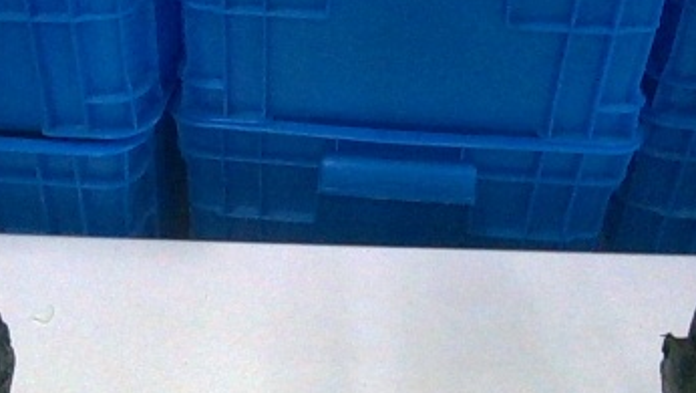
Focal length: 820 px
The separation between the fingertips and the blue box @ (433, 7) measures 41 cm.
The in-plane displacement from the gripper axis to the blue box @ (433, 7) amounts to 9 cm to the right and 11 cm down.
